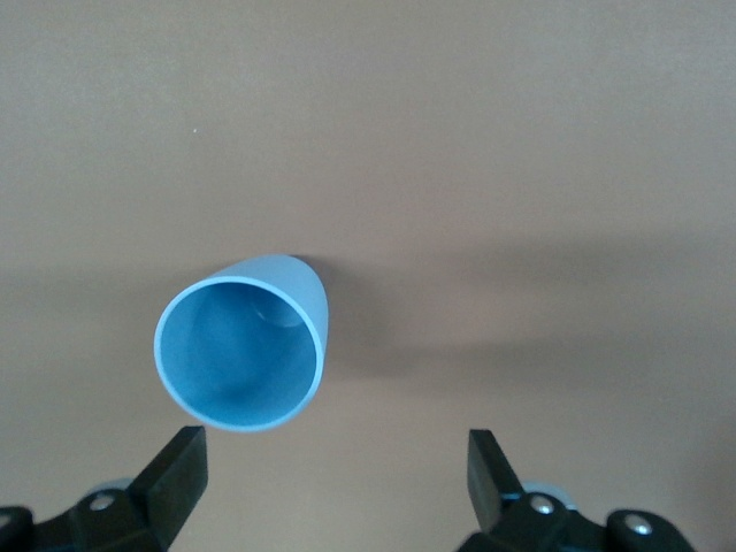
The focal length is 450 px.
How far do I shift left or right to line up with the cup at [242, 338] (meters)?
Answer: left: 0.070 meters
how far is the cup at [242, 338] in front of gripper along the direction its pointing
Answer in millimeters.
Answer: roughly 120 millimeters
